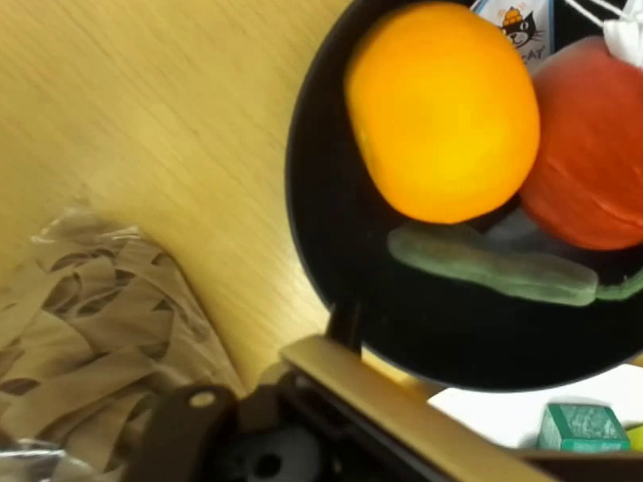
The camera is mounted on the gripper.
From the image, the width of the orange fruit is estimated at 6.0 centimetres.
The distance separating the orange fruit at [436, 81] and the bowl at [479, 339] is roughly 12.2 centimetres.
